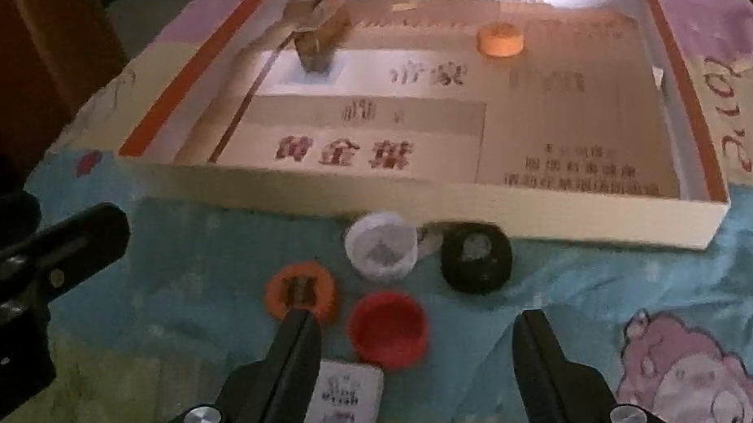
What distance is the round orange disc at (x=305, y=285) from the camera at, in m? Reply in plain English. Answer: The camera is separated from the round orange disc at (x=305, y=285) by 0.199 m.
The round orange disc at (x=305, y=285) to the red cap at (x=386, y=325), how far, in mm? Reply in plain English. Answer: The distance from the round orange disc at (x=305, y=285) to the red cap at (x=386, y=325) is 38 mm.
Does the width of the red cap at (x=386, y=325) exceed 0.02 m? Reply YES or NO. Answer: YES
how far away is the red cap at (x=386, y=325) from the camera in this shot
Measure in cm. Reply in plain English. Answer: Seen from the camera, the red cap at (x=386, y=325) lies at a depth of 18.7 cm.
